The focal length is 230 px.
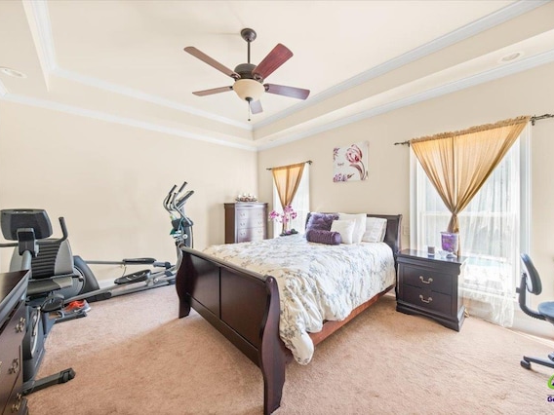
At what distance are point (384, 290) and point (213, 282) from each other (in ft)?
7.10

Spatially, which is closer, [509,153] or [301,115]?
[509,153]

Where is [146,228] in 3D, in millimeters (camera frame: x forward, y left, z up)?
(4246, 2293, -374)

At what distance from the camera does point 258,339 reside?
157cm

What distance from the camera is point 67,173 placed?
3570 millimetres

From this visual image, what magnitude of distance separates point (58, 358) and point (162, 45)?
3.26 meters

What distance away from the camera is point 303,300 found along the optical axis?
5.75 feet

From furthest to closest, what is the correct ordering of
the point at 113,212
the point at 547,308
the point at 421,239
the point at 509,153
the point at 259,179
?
the point at 259,179
the point at 113,212
the point at 421,239
the point at 509,153
the point at 547,308

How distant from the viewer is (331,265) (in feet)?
7.14

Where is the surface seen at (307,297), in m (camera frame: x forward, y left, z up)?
(1.79, -0.24, -0.70)

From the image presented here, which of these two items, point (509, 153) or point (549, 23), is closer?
point (549, 23)

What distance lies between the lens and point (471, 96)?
2695 millimetres

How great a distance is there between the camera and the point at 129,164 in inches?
160

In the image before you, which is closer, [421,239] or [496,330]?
[496,330]

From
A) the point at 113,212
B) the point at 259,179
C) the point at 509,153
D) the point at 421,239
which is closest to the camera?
the point at 509,153

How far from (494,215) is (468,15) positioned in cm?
206

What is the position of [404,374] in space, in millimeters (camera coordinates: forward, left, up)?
(1815, -1015, -1328)

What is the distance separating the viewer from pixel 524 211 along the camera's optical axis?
2.36 m

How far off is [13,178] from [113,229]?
130 cm

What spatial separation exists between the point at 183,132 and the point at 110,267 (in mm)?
2692

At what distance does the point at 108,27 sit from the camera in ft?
7.98

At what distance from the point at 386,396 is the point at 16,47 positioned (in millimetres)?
4319

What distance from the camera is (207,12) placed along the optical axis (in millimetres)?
2207
